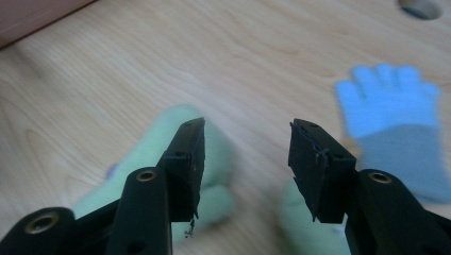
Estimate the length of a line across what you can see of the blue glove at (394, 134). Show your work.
Actual size: about 6.6 cm
Edges: (357, 140), (438, 129)
Size in the image = sqrt((438 - 357)^2 + (140 - 129)^2) = 82 px
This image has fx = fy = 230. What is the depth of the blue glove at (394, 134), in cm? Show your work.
Depth = focal length * actual size / size in the image = 230 * 6.6 / 82 = 18.5 cm
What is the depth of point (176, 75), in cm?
21.8
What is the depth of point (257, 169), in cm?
17.6
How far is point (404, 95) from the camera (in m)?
0.199
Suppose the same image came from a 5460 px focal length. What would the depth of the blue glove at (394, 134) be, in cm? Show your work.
Depth = focal length * actual size / size in the image = 5460 * 6.6 / 82 = 439.5 cm
